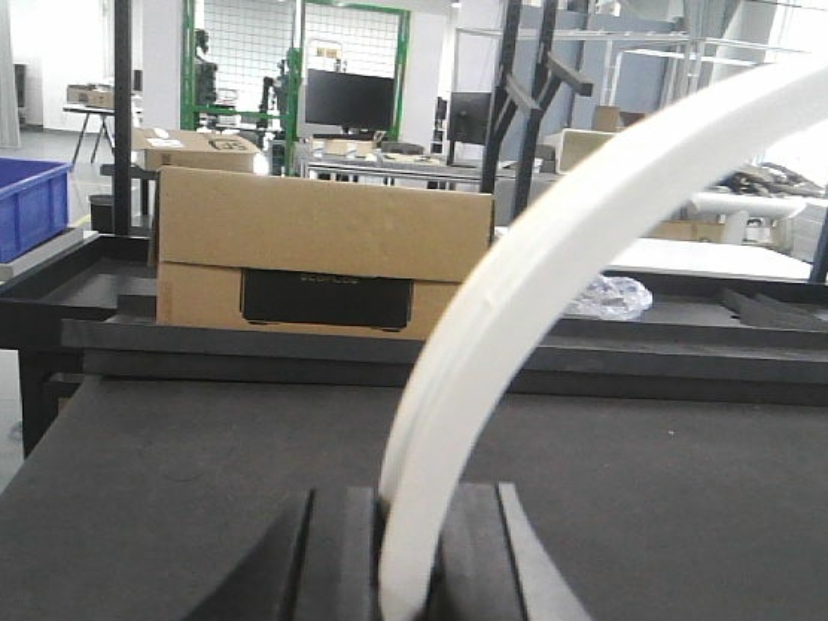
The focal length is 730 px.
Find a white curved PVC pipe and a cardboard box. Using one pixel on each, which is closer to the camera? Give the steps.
White curved PVC pipe: at (642, 174), depth ≈ 7.8 cm
Cardboard box: at (276, 253), depth ≈ 99.3 cm
Comparison: 7.8 < 99.3
Closer: white curved PVC pipe
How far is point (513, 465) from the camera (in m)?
0.874
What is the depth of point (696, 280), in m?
2.112
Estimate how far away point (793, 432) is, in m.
1.046
